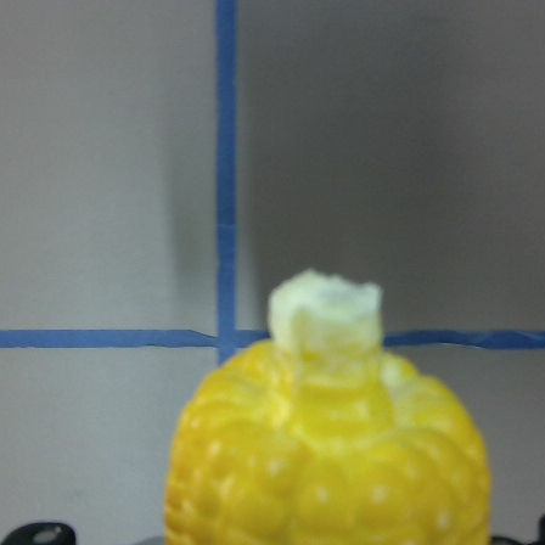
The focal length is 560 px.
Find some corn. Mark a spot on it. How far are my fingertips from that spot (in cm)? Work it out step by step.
Where the fingertips would meet: at (298, 496), depth ~ 16.0 cm
Corn: at (329, 465), depth ~ 10.4 cm
Ahead = object depth - fingertip depth = 10.4 - 16.0 = -5.6 cm
Right of the fingertips ~ 0.1 cm
Down from the fingertips ~ -2.6 cm
Total distance = sqrt(ahead**2 + right**2 + down**2) = sqrt((-5.6)**2 + 0.1**2 + (-2.6)**2) = 6.2 cm
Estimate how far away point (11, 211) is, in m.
0.287
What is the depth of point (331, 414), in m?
0.111
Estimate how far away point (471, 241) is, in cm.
28.7
